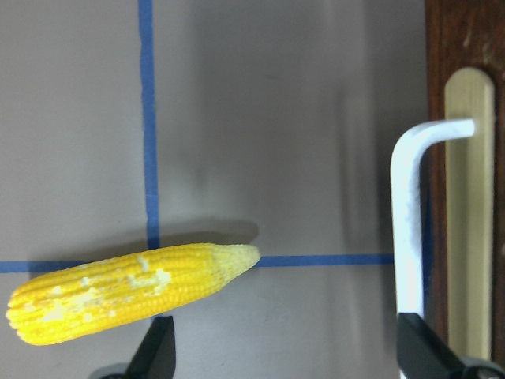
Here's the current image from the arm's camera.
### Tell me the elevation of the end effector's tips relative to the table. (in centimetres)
15.3 cm.

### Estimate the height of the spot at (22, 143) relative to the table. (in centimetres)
0.0 cm.

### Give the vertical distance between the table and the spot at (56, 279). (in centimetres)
3.5 cm.

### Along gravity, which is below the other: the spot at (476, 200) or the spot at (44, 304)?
The spot at (44, 304).

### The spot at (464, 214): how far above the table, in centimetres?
14.4 cm.

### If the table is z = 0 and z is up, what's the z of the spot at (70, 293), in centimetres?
4.3 cm.

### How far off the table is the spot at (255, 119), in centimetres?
0.0 cm.

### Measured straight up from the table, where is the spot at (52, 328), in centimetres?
4.7 cm.

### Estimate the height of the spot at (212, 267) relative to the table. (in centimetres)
3.8 cm.

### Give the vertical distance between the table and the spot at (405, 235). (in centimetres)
15.1 cm.

